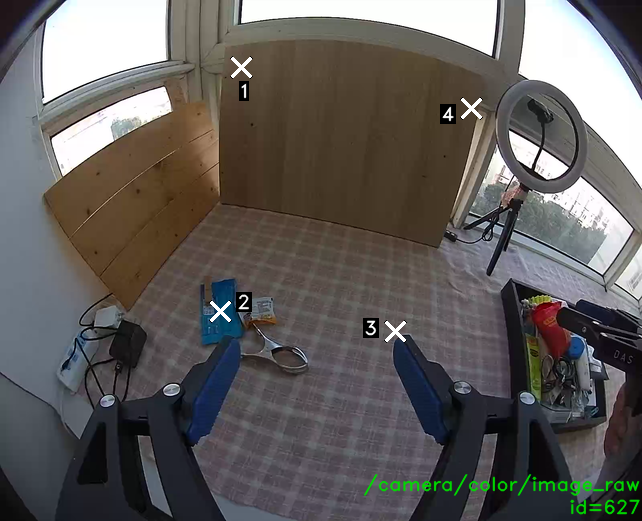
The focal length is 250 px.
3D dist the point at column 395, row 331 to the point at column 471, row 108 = 44.9 cm
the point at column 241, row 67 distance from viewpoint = 37.3 cm
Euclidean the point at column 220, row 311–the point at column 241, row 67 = 50.1 cm
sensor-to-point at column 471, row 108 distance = 32.9 cm
